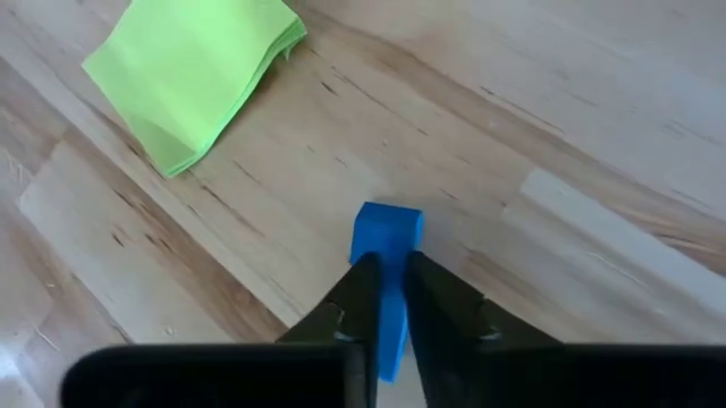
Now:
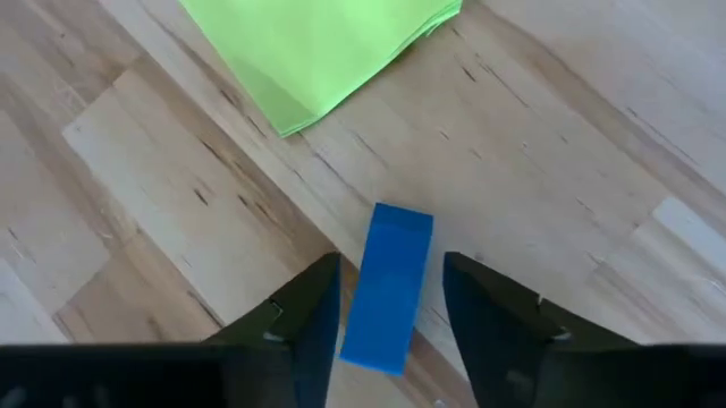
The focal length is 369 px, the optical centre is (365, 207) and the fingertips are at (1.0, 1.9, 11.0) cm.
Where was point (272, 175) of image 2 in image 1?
[169, 210]
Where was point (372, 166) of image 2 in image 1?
[250, 188]
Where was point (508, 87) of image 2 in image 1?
[366, 92]
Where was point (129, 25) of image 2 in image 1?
[59, 104]
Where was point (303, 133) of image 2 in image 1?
[192, 169]
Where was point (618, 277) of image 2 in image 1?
[493, 263]
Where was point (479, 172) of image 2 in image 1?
[346, 178]
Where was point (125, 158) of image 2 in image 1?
[61, 216]
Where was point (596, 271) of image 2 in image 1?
[471, 259]
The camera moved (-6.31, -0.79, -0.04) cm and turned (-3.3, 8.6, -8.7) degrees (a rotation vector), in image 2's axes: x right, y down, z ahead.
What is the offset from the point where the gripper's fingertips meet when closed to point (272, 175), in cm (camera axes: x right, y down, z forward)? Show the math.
Match in image 1: (169, 210)
Lens distortion: small
Without the rotation = (169, 210) rotated by (3.3, -8.6, 8.7) degrees = (94, 151)
Parallax in x = 94 - 272 = -178 px
Pixels from centre = 94 - 365 = -271 px
Depth = (focal length × move right - pixels from centre × move ahead) / parallax = (369 × (-6.31) - (-271) × (-0.04)) / (-178) = (-2328.39 - 10.84) / (-178) = -2339.23 / (-178) = 13.1 cm
Right of the camera = (x - centre x) × depth / focal length = (272 - 365) × 13.1 / 369 = -3.3 cm
Down from the camera = (y - centre y) × depth / focal length = (175 - 207) × 13.1 / 369 = -1.1 cm
Offset = (right, down, depth) - fingertips = (-3.3, -1.1, 13.1) - (1.0, 1.9, 11.0) = (-4.3, -3.0, 2.1) cm
Between the fingers? no
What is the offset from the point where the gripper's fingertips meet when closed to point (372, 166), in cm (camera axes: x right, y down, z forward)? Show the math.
Match in image 1: (250, 188)
Lens distortion: small
Without the rotation = (250, 188) rotated by (3.3, -8.6, 8.7) degrees = (191, 142)
Parallax in x = 191 - 372 = -181 px
Pixels from centre = 191 - 365 = -174 px
Depth = (focal length × move right - pixels from centre × move ahead) / parallax = (369 × (-6.31) - (-174) × (-0.04)) / (-181) = (-2328.39 - 6.96) / (-181) = -2335.35 / (-181) = 12.9 cm
Right of the camera = (x - centre x) × depth / focal length = (372 - 365) × 12.9 / 369 = 0.2 cm
Down from the camera = (y - centre y) × depth / focal length = (166 - 207) × 12.9 / 369 = -1.4 cm
Offset = (right, down, depth) - fingertips = (0.2, -1.4, 12.9) - (1.0, 1.9, 11.0) = (-0.8, -3.3, 1.9) cm
Between the fingers? no
